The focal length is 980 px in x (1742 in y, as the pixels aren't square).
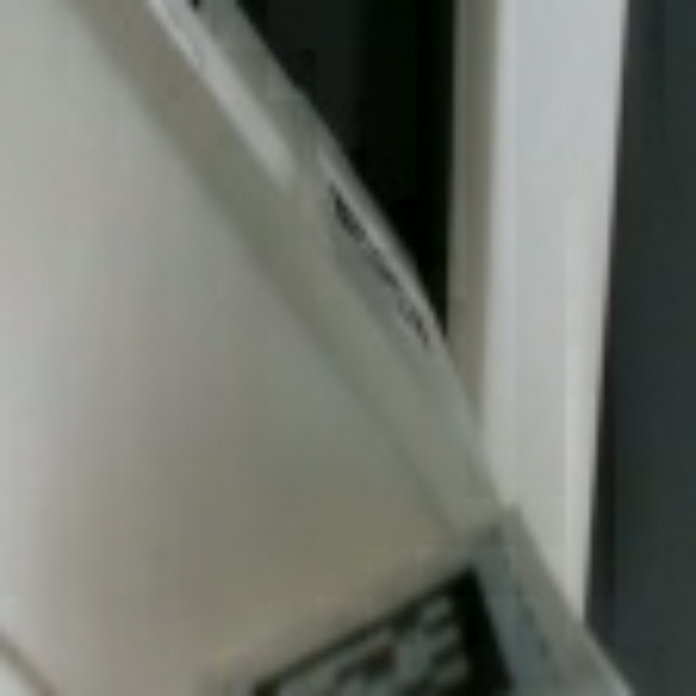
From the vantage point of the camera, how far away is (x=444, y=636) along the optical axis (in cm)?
7.0

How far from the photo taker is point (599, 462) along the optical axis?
20.2cm

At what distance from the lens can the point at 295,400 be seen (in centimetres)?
8.7

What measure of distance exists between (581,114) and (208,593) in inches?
3.57

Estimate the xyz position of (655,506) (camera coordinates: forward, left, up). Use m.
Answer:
(0.205, -0.064, -0.019)

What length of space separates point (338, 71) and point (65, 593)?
0.11m

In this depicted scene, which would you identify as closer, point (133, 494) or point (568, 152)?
point (133, 494)

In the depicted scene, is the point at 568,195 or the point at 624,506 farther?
the point at 624,506

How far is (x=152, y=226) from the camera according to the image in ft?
0.27

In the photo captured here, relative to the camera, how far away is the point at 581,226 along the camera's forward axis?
160 mm

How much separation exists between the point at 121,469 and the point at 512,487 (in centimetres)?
9.3

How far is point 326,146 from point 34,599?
9.5cm

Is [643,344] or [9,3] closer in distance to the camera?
[9,3]

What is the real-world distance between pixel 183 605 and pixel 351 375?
0.02 meters

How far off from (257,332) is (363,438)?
1.1 centimetres

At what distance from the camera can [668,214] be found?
195mm

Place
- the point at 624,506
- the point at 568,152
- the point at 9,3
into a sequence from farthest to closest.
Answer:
the point at 624,506, the point at 568,152, the point at 9,3

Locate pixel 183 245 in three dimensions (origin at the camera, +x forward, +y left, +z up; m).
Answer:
(0.084, 0.014, 0.005)

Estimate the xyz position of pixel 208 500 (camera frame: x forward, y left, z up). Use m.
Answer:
(0.088, 0.013, -0.008)

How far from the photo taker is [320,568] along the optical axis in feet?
0.29

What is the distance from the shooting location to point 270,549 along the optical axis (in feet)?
0.29

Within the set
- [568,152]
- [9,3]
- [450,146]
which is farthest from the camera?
[450,146]

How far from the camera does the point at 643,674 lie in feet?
0.69
